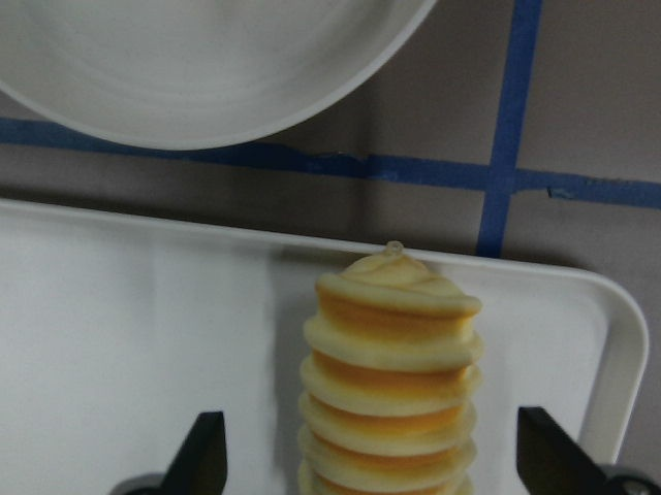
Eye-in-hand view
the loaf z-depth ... 15 cm
